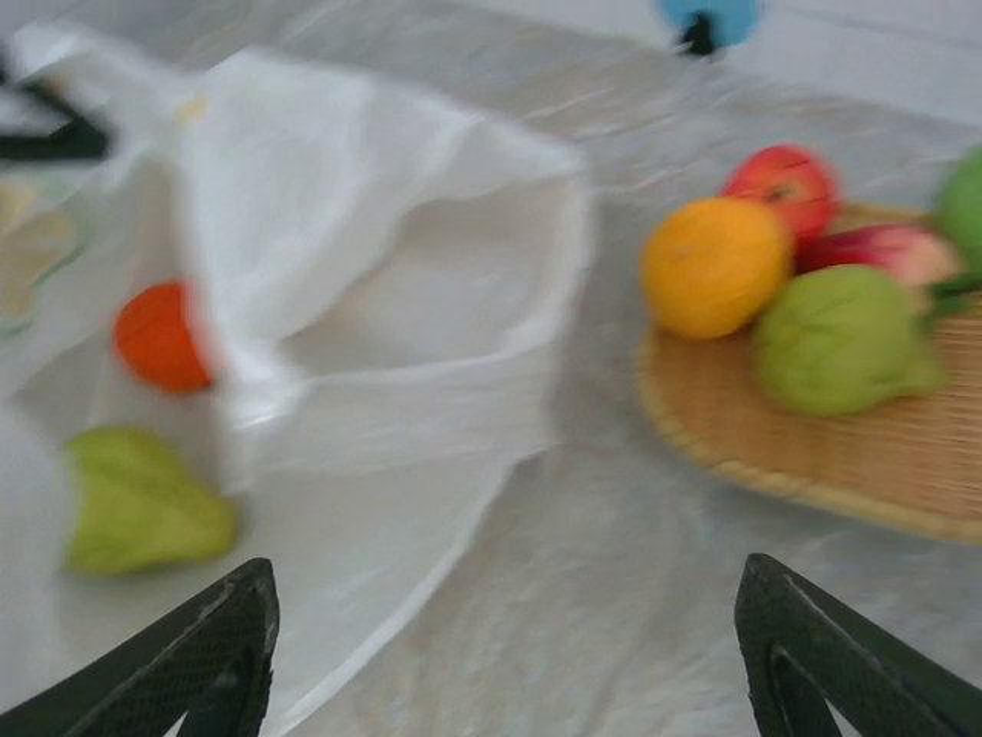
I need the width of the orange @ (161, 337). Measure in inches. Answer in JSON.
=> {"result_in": 1.6}
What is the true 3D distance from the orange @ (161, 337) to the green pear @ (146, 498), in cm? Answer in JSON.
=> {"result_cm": 9.2}
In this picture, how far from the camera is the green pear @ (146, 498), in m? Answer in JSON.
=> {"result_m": 0.272}
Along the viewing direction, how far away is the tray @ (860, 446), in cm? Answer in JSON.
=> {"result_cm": 28.5}
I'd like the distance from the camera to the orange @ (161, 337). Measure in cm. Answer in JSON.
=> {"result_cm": 32.0}
